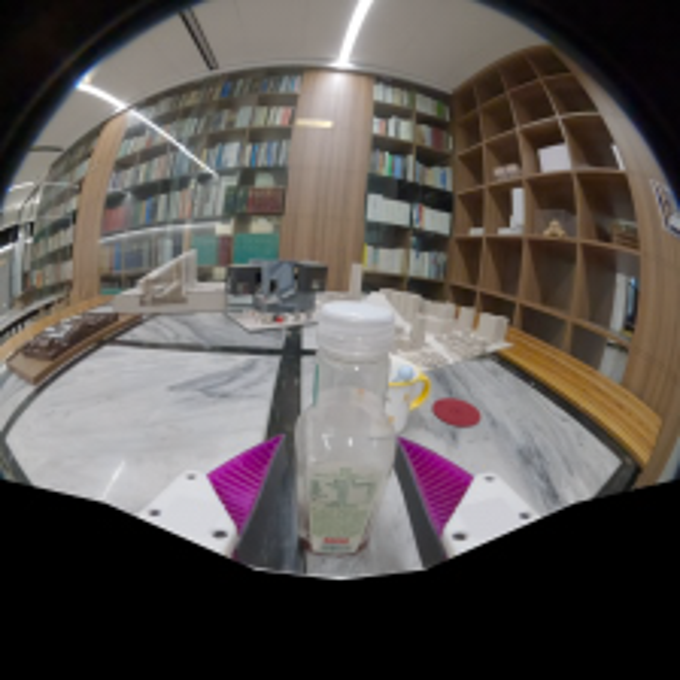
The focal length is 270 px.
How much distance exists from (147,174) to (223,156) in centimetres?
92.0

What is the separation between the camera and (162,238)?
2.044m

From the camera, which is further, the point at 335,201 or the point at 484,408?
the point at 335,201

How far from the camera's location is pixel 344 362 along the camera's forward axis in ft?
0.421

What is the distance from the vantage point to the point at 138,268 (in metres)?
2.068

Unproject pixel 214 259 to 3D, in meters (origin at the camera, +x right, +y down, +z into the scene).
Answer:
(-1.182, -0.745, 2.207)

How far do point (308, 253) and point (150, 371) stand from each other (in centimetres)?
205.1

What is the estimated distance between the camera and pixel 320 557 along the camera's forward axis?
0.170 metres

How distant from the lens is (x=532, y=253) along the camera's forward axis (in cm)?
148.9

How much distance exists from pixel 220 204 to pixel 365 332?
8.444 ft

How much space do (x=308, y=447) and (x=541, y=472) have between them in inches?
13.64

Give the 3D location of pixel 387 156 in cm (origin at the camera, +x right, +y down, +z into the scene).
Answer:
(45.8, -179.8, 212.7)

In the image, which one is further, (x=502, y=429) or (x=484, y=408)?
(x=484, y=408)

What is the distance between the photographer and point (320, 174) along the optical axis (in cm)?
210.5

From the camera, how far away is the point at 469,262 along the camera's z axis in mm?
2514

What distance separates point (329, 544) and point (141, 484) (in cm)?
21.8

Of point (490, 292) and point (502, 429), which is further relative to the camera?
point (490, 292)

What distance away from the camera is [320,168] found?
2086 mm

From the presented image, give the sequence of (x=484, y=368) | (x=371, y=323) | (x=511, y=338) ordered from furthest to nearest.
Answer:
(x=511, y=338) → (x=484, y=368) → (x=371, y=323)

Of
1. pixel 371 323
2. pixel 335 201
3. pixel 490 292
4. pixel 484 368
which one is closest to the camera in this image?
pixel 371 323

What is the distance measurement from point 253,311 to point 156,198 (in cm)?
227.0

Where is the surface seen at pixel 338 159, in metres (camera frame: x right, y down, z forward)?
(-0.018, -1.689, 2.079)

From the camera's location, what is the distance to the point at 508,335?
135.0cm
